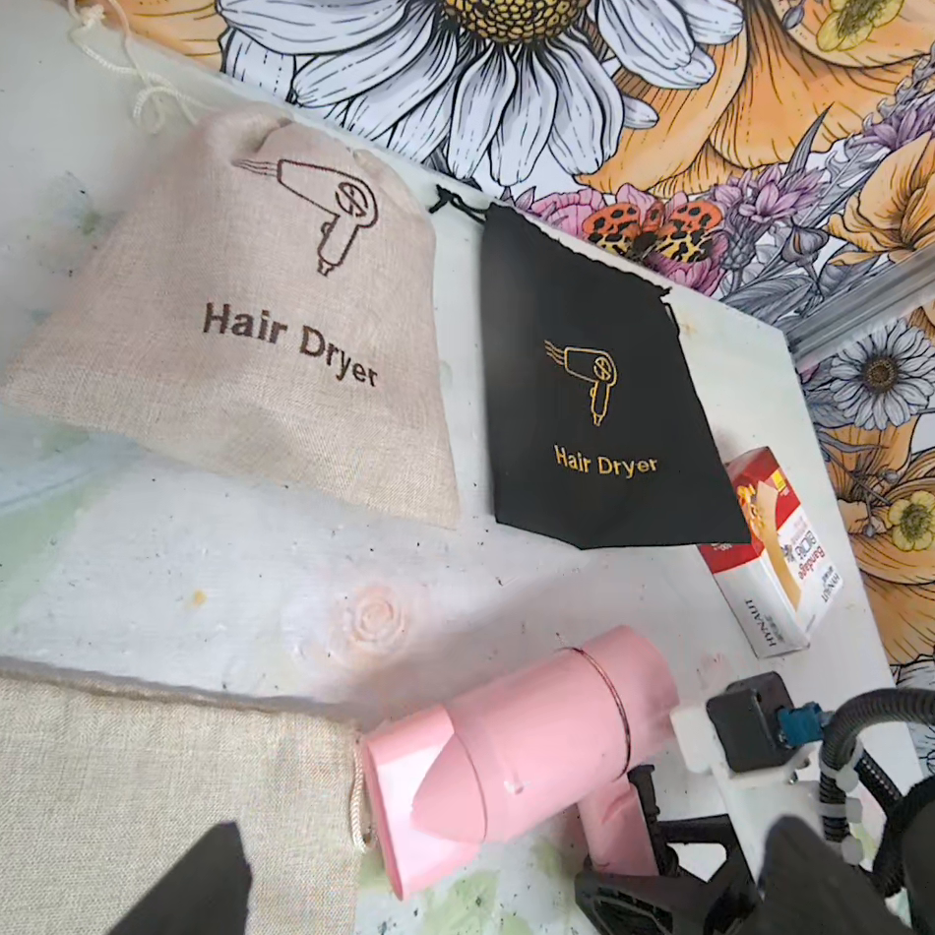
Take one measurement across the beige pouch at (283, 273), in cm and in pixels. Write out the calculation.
Physical span ≈ 17.0 cm
Opposite edges: (219, 472), (328, 137)
Span in pixels = √((328 − 219)² + (472 − 137)²) = 352 px
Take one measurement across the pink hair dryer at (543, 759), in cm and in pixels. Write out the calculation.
Physical span ≈ 14.2 cm
Opposite edges: (366, 777), (658, 748)
Span in pixels = √((658 − 366)² + (777 − 748)²) = 293 px
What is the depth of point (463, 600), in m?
0.386
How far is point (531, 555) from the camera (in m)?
0.432
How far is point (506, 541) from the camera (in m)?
0.422
